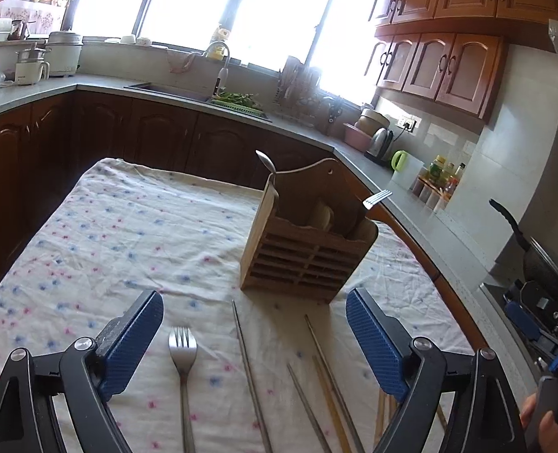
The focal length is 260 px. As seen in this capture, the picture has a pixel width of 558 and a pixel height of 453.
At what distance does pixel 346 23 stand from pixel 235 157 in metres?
1.480

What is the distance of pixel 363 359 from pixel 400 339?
0.898 feet

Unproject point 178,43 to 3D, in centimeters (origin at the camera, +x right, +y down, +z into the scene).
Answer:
(-70.3, -134.5, 145.5)

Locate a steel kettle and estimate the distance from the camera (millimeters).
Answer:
(381, 142), 1403 millimeters

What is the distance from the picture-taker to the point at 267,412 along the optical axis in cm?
20.7

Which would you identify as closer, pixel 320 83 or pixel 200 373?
pixel 200 373

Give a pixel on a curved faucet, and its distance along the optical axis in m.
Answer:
[218,82], 1.388 m

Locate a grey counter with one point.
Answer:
(33, 97)

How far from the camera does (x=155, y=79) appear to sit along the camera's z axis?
55.02 inches

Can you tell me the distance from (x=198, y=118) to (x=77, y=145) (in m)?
0.713

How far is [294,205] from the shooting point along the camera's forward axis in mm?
341

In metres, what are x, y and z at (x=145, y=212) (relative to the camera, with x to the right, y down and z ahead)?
(-0.218, -0.022, 0.385)

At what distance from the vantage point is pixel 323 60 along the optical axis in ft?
5.535

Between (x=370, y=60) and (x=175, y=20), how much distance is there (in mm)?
1465

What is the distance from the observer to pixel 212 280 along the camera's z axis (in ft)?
1.082

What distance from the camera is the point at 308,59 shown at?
1.660 meters

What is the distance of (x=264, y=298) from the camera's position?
0.340 m

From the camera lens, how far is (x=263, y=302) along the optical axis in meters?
0.333

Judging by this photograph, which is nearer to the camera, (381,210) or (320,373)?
(320,373)

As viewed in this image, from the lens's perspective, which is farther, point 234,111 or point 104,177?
point 234,111

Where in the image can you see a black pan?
(539,255)
